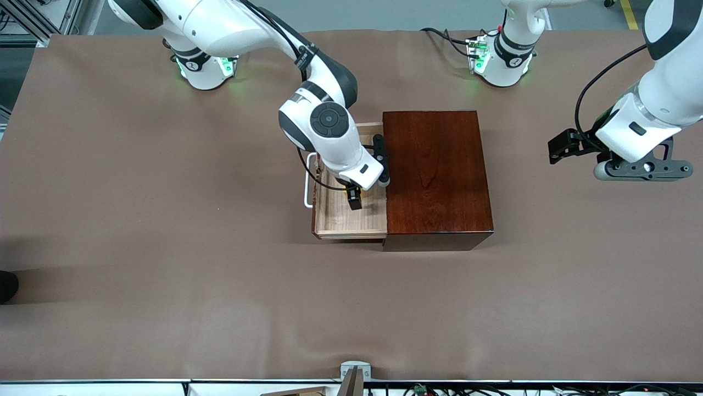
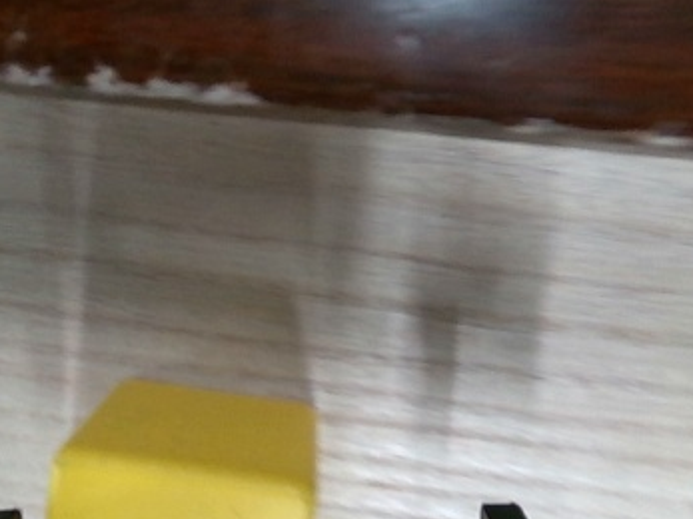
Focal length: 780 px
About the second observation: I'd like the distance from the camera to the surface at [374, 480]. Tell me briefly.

Somewhere near 18.7 centimeters.

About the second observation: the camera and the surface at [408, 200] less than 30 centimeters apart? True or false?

True

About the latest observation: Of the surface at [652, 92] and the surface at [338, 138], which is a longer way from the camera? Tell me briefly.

The surface at [338, 138] is the more distant one.

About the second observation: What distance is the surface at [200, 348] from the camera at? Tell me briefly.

Roughly 18.3 centimeters.

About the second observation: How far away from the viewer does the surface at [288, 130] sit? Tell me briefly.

It's about 17.8 centimeters away.

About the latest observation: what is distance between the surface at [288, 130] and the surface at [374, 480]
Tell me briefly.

Around 8.6 centimeters.

